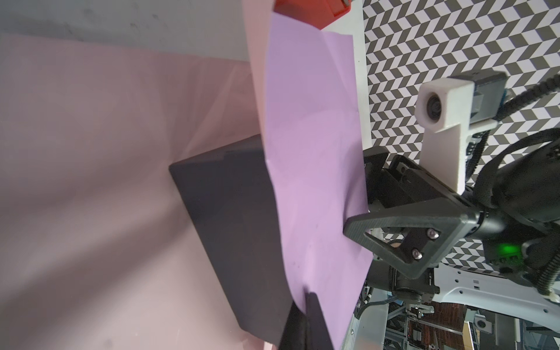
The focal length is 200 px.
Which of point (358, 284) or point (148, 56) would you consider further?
point (358, 284)

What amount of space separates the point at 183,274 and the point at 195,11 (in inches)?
6.13

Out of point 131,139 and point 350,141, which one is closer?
point 131,139

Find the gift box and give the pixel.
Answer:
[236, 218]

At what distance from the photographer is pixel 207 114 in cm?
12.9

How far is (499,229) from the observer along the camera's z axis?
0.17 meters

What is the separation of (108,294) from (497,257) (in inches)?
11.23

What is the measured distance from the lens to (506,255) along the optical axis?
0.569 feet

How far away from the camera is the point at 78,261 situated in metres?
0.08

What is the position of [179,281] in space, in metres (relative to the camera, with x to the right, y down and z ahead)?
(-0.070, 0.054, 0.117)

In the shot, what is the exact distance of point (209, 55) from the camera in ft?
0.43

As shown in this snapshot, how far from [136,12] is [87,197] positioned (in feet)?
0.29

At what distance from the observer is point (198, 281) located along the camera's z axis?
0.417ft

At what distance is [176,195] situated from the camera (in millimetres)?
114

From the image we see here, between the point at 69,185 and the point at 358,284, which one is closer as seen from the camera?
the point at 69,185

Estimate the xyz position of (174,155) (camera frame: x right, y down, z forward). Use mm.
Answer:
(-70, -15, 112)

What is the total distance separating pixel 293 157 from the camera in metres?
0.08

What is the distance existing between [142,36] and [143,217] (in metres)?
0.09
